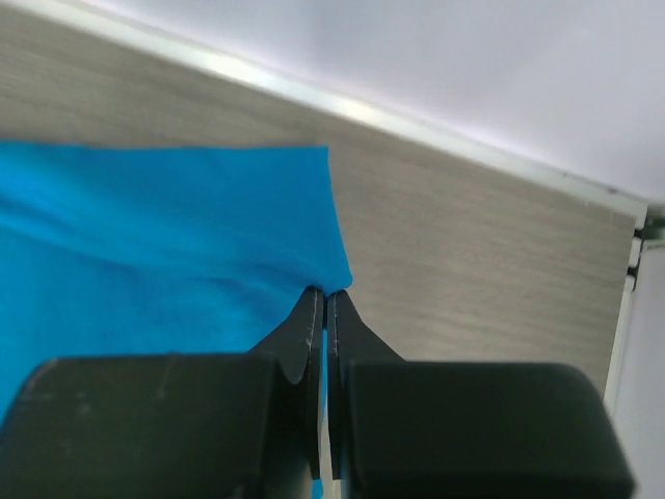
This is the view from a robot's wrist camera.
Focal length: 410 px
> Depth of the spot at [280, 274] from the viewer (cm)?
Roughly 22.1 cm.
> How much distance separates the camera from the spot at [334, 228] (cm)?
23.1 cm from the camera.
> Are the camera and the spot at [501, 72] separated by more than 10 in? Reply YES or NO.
NO
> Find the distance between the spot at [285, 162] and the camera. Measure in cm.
Approximately 22.8 cm.
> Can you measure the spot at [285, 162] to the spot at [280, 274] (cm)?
Around 6.3 cm, point to point.
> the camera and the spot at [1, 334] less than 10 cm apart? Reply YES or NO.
NO
